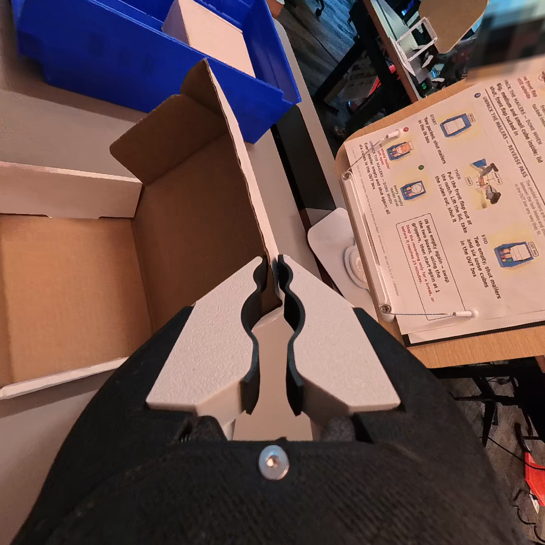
1. Can you tell how far the surface at 70,392 is from the camera? Use cm. Number only.
20.1
2. Which has the larger depth value, the raised lid @ 231,178 or the open mailer box @ 59,292?
open mailer box
3. How far are the open mailer box @ 59,292 and the raised lid @ 231,178 from each other? Use cm. Number only.
17.1
4. Estimate how far from the lens the surface at 393,47 is. Use cm. Number only.
148.0
5. Between the surface at 372,199 and the surface at 365,6, what's closest to the camera?
surface at 372,199
6. Judging by depth only, is the surface at 401,76 nearer to the viewer than the surface at 82,271? True or false?
false
